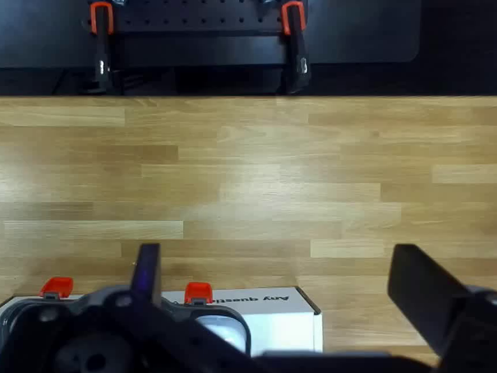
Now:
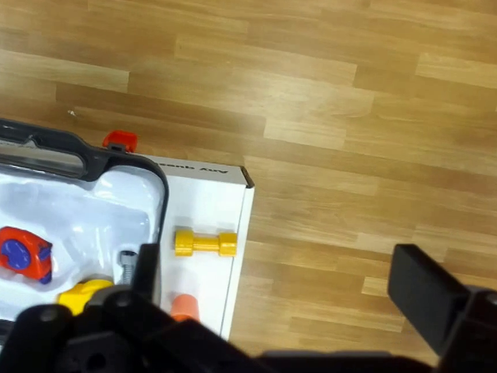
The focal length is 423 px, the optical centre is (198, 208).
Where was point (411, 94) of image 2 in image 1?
[433, 199]
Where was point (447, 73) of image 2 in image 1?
[460, 177]
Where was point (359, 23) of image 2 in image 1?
[374, 150]
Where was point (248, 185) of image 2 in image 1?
[315, 312]
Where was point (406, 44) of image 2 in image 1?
[418, 159]
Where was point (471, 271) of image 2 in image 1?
out of view
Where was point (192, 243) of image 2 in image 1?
out of view
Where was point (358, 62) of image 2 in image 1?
[380, 181]
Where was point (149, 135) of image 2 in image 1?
[207, 272]
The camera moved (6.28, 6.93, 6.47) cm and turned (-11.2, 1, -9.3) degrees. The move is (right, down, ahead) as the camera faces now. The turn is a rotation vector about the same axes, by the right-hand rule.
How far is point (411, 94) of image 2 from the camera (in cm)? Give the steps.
Same point in image 1: (433, 199)
Lens distortion: small
With the camera's turn undone = (433, 199) rotated by (11.2, -1, 9.3) degrees = (432, 154)
Disparity in y = 154 − 94 = 60 px
Pixels from centre = 154 − 208 = -54 px
Depth = (focal length × move down − pixels from centre × move ahead) / disparity = (423 × 6.93 − (-54) × 6.47) / 60 = (2931.39 − (-349.38)) / 60 = 3280.77 / 60 = 54.7 cm
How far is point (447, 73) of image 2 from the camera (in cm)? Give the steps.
Same point in image 1: (460, 177)
Lens distortion: small
With the camera's turn undone = (460, 177) rotated by (11.2, -1, 9.3) degrees = (464, 136)
Disparity in y = 136 − 73 = 63 px
Pixels from centre = 136 − 208 = -72 px
Depth = (focal length × move down − pixels from centre × move ahead) / disparity = (423 × 6.93 − (-72) × 6.47) / 63 = (2931.39 − (-465.84)) / 63 = 3397.23 / 63 = 53.9 cm
